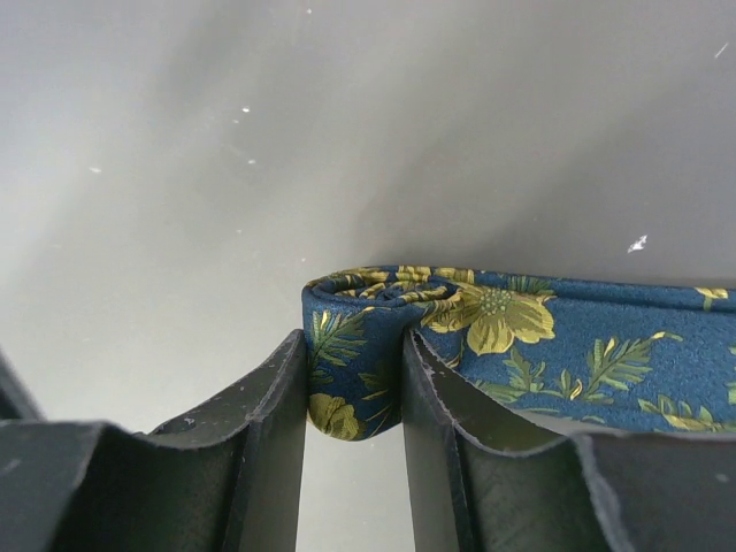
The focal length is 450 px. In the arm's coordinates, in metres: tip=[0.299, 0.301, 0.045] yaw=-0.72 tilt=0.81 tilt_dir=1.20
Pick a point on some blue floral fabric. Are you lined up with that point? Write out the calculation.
Blue floral fabric: at (616, 355)
Spot straight below the gripper: (356, 340)
Gap right in the image ≈ 0.081 m
Gap up in the image ≈ -0.001 m
Image right, in the arm's axes = (cos(yaw), sin(yaw)) = (cos(-0.72), sin(-0.72)) = (0.752, -0.659)
Image up, in the arm's axes = (-sin(yaw), cos(yaw)) = (0.659, 0.752)
Move = gap right * image right + gap up * image up = 0.081 * (0.752, -0.659) + (-0.001) * (0.659, 0.752) = (0.060, -0.054) m
New position = tip + move = (0.299, 0.301) + (0.060, -0.054) = (0.359, 0.247) m
Distance to move = sqrt(0.060^2 + (-0.054)^2) = 0.081 m
Lined up (within 0.02 m)? 0.081 >= 0.02, so no
